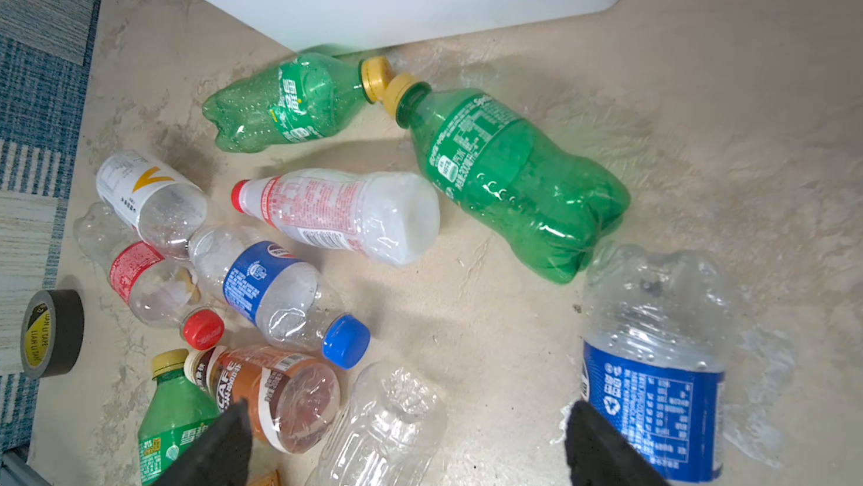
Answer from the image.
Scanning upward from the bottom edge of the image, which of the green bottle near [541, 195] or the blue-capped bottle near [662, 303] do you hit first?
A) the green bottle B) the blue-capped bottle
B) the blue-capped bottle
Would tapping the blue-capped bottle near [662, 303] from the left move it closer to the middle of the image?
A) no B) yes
A) no
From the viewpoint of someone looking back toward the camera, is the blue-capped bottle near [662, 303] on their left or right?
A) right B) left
B) left
